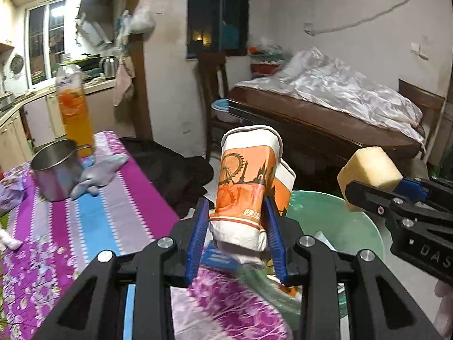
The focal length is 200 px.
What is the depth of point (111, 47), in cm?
164.4
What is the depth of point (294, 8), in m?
1.569
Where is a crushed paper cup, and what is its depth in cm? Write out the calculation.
Location: (252, 150)
Endpoints: (218, 181), (269, 190)
Size in pixels = √((269 - 218)² + (190 - 181)²) = 52 px
Physical size ≈ 3.1 cm
Distance = focal length · physical size / size in pixels = 200 · 3.1 / 52 = 11.9 cm
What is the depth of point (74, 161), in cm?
33.6
